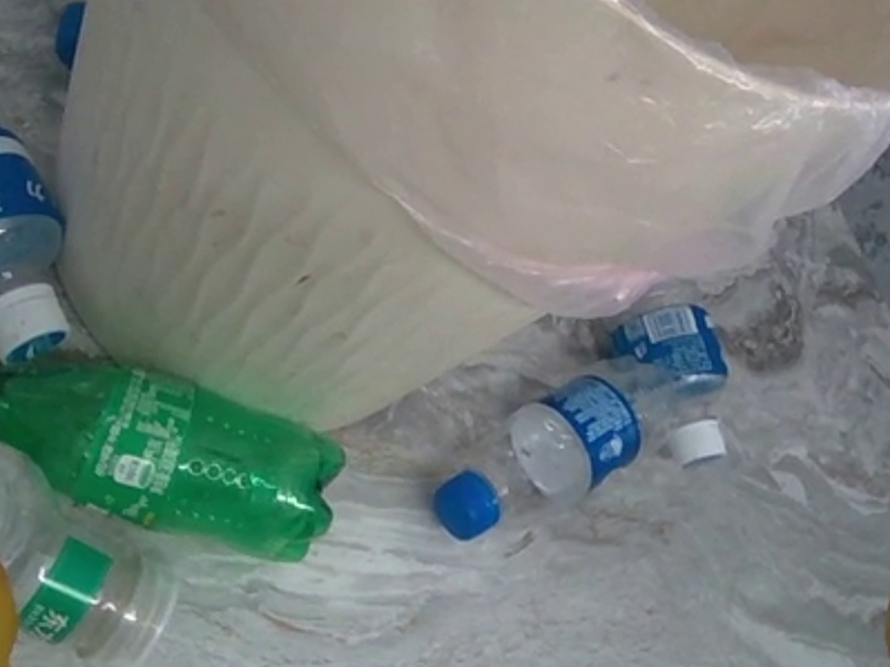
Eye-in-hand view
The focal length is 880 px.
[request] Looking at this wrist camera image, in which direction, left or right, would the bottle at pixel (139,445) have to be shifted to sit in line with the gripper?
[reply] right
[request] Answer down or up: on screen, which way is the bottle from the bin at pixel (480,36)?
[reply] down
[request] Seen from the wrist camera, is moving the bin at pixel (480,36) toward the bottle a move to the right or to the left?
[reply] left
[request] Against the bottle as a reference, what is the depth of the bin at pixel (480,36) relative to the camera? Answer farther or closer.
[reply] closer
